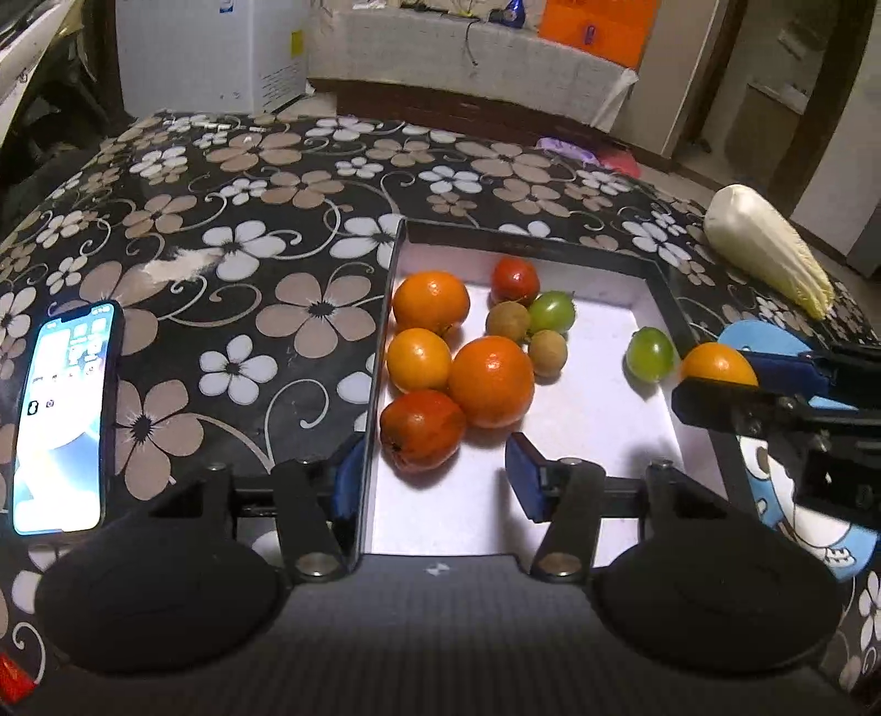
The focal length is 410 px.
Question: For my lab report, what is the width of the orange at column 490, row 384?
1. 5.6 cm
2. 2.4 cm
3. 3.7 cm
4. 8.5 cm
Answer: 3.

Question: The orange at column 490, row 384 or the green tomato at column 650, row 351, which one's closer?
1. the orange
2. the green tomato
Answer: 1.

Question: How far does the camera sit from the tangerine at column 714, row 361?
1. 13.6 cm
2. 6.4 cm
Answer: 1.

